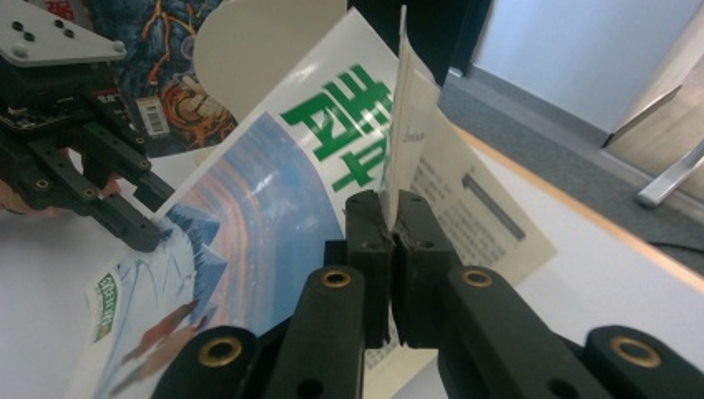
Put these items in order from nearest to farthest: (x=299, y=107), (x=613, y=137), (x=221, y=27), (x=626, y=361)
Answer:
1. (x=626, y=361)
2. (x=299, y=107)
3. (x=221, y=27)
4. (x=613, y=137)

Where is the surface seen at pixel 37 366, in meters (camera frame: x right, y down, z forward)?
(-0.202, 0.108, 0.231)

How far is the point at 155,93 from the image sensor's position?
13.51 inches

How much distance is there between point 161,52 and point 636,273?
0.466 m

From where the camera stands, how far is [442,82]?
1469 mm

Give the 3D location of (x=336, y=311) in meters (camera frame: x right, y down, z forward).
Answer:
(-0.003, 0.019, 0.062)

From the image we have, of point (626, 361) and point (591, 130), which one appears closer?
point (626, 361)

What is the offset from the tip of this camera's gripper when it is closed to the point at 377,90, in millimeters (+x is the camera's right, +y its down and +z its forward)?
(5, -62, 73)

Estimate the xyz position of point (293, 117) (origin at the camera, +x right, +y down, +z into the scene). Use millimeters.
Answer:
(-30, -41, 183)

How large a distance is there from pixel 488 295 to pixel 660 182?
69.85 inches

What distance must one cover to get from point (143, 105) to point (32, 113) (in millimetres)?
133

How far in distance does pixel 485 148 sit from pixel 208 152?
0.322 meters

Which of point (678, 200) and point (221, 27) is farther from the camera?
point (678, 200)

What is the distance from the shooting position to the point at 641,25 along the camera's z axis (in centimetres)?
128.9

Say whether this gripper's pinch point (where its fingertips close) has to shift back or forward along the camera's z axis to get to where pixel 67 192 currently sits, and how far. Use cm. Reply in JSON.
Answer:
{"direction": "forward", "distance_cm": 10.2}

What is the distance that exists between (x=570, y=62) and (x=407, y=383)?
170.7cm

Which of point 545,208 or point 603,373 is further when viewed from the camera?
point 545,208

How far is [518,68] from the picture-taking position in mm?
1688

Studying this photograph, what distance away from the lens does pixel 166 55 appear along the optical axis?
1.081 feet

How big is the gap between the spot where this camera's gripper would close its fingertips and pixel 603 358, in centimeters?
6.8

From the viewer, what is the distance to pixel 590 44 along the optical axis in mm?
1430

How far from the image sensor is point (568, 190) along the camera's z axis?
1379 millimetres

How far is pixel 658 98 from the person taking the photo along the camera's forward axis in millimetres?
1617

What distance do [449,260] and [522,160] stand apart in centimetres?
158.2

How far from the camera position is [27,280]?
274 mm

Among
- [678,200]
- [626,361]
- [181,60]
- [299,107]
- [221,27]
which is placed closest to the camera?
[626,361]

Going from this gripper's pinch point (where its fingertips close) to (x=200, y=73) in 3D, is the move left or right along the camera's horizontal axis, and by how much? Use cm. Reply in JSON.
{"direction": "left", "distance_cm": 11.6}
